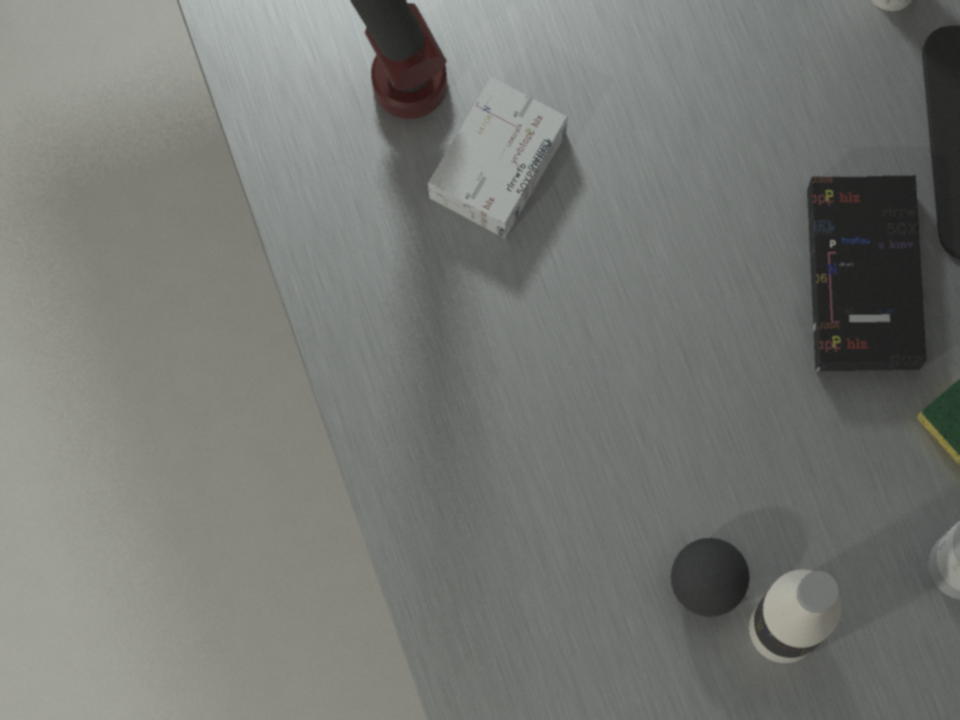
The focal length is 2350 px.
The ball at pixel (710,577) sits 1.96 m from the camera.
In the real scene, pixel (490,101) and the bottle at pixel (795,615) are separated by 0.55 m, point to point.
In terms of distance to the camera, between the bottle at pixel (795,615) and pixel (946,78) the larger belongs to pixel (946,78).
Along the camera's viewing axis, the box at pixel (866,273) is 2.05 m out.
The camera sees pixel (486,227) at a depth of 2.10 m.
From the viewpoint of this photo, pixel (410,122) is 2.13 m away.
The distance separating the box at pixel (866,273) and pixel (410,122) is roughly 0.43 m.
